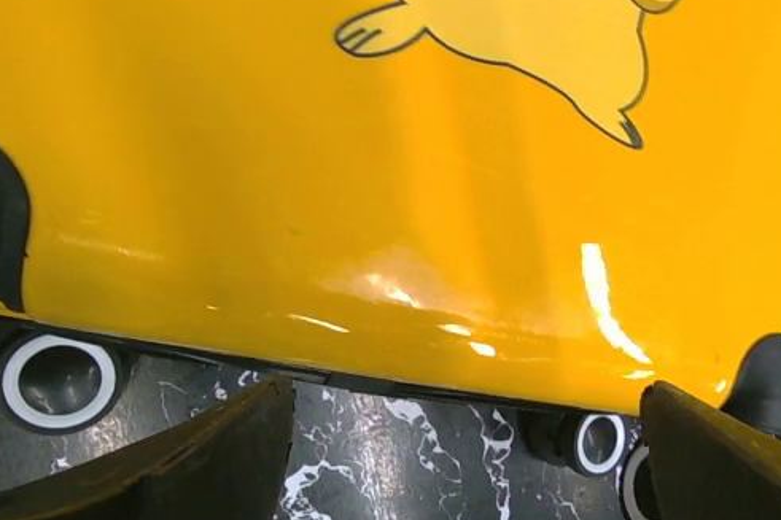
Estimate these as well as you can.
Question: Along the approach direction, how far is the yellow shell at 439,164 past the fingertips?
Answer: around 7.4 cm

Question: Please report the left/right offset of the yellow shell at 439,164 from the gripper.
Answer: 0.9 cm left

